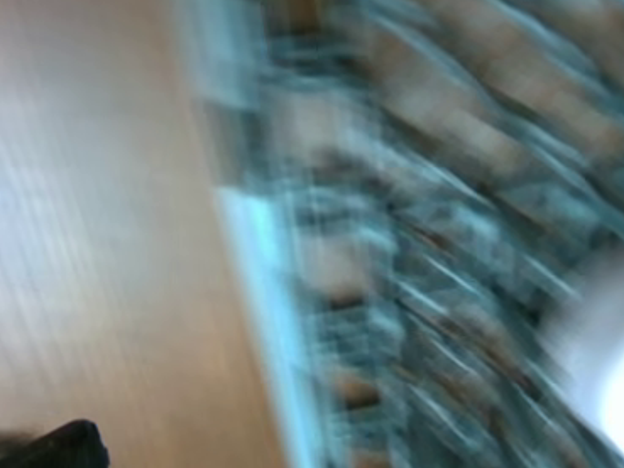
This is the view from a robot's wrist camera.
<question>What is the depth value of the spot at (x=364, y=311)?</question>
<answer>0.319 m</answer>
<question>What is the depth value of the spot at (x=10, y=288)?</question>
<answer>0.306 m</answer>
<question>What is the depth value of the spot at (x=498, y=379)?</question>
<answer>0.339 m</answer>
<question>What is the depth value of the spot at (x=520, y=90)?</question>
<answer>0.272 m</answer>
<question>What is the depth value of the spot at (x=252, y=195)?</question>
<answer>0.292 m</answer>
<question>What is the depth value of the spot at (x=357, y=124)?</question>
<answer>0.278 m</answer>
